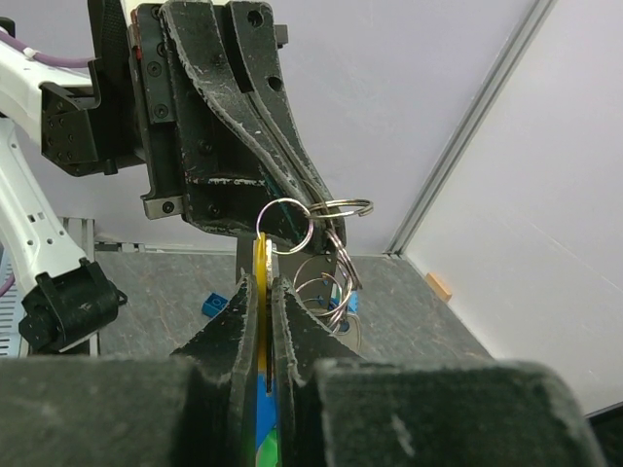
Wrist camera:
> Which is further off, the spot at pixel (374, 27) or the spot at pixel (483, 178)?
the spot at pixel (483, 178)
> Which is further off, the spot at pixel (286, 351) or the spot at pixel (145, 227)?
the spot at pixel (145, 227)
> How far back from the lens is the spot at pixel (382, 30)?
around 73.3 centimeters
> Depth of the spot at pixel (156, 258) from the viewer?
around 70.9 centimeters
